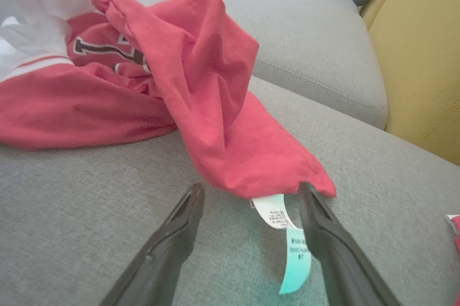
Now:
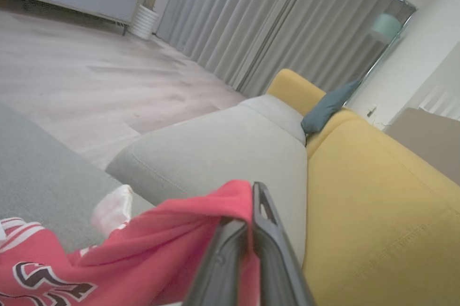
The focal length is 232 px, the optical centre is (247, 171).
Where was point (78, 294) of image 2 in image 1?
moved
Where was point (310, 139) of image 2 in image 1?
[365, 9]
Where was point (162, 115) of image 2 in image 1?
hidden
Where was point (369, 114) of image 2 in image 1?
out of view
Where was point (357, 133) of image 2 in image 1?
out of view
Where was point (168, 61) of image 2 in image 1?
out of view
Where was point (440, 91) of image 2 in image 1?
out of view
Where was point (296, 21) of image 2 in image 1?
out of view
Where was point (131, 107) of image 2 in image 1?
hidden
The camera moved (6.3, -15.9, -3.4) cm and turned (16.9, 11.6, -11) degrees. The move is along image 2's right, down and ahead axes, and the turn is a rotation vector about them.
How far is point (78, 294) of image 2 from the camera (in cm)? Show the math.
Match in image 1: it moved, so can't triangulate
Estimated depth ≈ 13.9 cm
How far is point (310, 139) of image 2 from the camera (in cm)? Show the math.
Match in image 1: (365, 9)
Lens distortion: too large to triangulate
Estimated depth ≈ 178.0 cm
